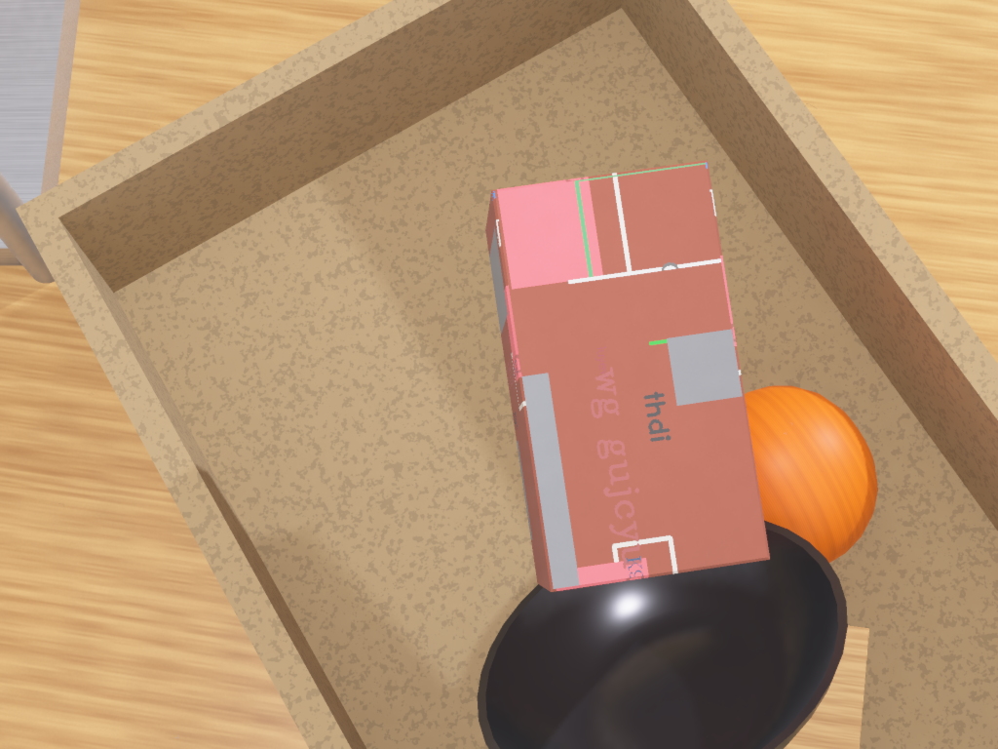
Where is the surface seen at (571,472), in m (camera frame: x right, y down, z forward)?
(0.022, 0.029, 0.535)

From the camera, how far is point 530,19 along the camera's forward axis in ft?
2.316

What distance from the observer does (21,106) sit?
0.727 m

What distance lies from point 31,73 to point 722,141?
11.08 inches

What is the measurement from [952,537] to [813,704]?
14.8 centimetres

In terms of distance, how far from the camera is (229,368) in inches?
27.49

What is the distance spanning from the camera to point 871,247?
61.7cm

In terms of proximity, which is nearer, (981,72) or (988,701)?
(988,701)

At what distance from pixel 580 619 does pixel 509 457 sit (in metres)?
0.083

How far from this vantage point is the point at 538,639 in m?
0.612

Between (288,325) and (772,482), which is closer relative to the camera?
(772,482)

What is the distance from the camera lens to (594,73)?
729 millimetres

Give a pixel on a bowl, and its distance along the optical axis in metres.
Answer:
(670, 657), 0.604 metres

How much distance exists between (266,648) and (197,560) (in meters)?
0.099

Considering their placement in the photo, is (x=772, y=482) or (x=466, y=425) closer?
(x=772, y=482)

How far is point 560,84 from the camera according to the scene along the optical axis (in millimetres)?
728

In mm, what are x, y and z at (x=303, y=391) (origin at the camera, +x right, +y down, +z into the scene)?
(-75, 7, 693)

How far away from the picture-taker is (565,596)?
2.035 ft
